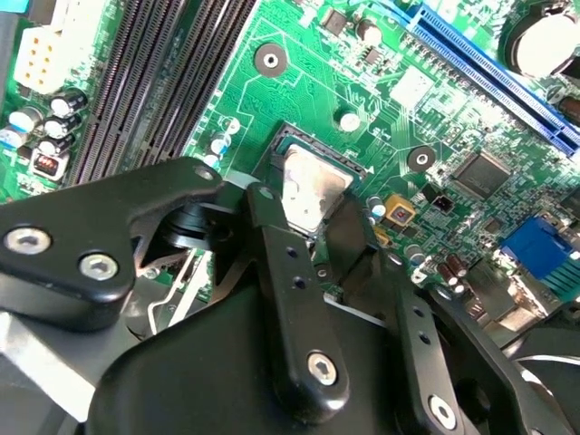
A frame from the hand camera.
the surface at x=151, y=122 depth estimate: 5.3 in
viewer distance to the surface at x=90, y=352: 2.4 in
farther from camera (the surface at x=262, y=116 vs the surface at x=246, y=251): the surface at x=262, y=116
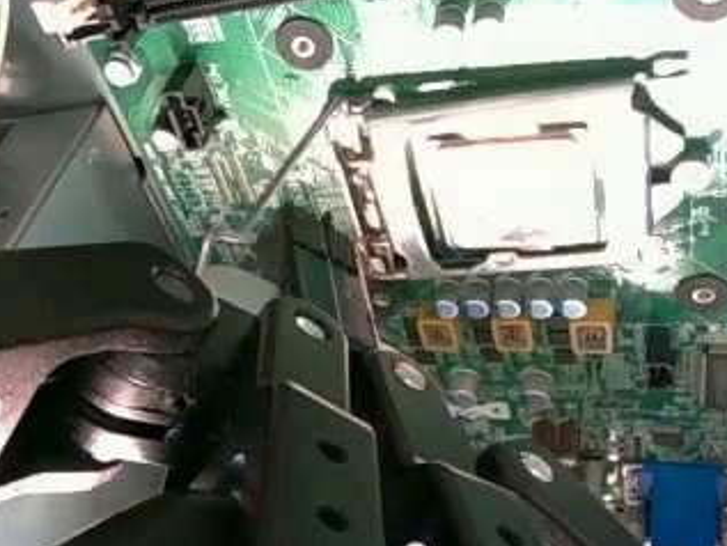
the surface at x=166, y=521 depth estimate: 3.2 in
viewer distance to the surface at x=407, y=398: 5.0 in
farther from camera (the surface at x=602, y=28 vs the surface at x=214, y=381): the surface at x=602, y=28
